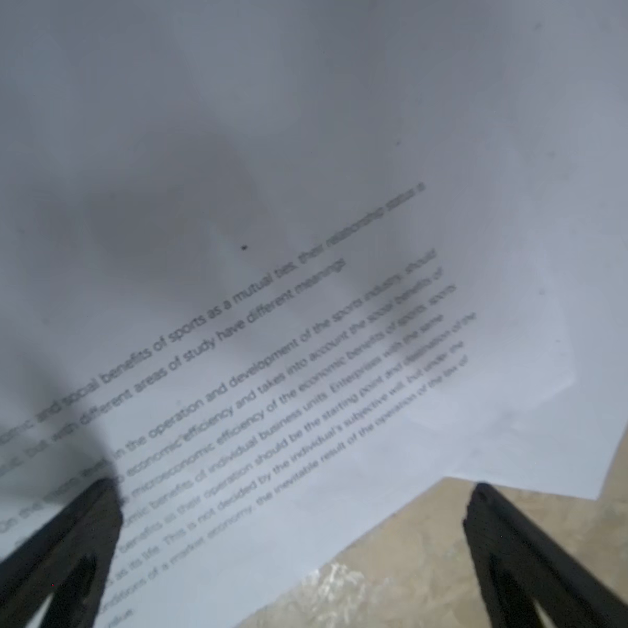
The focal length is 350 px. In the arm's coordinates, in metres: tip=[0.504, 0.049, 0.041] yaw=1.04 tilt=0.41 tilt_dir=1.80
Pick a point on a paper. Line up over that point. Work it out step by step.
Paper: at (176, 256)
Spot straight below the gripper: (282, 466)
Error right in the image ≈ -0.027 m
Error up in the image ≈ 0.062 m
Image right, in the arm's axes = (cos(yaw), sin(yaw)) = (cos(1.04), sin(1.04)) = (0.506, 0.862)
Image up, in the arm's axes = (-sin(yaw), cos(yaw)) = (-0.862, 0.506)
Move = error right × image right + error up × image up = -0.027 × (0.506, 0.862) + 0.062 × (-0.862, 0.506) = (-0.067, 0.008) m
Target = tip + move = (0.504, 0.049) + (-0.067, 0.008) = (0.437, 0.057) m
Length of the move = √((-0.067)² + 0.008²) = 0.067 m
Lined up before moving (within 0.02 m)? 0.067 ≥ 0.02, so no
